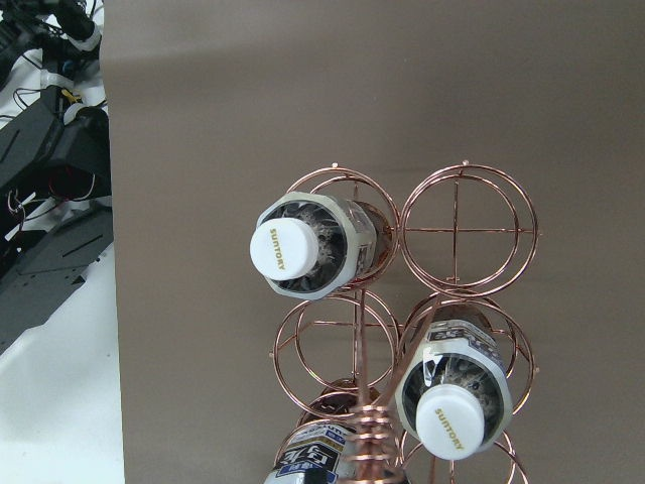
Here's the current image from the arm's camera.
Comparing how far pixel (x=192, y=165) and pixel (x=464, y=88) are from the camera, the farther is pixel (x=192, y=165).
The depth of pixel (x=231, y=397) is 54.5 cm.
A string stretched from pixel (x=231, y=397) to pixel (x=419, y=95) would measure 38.9 cm.
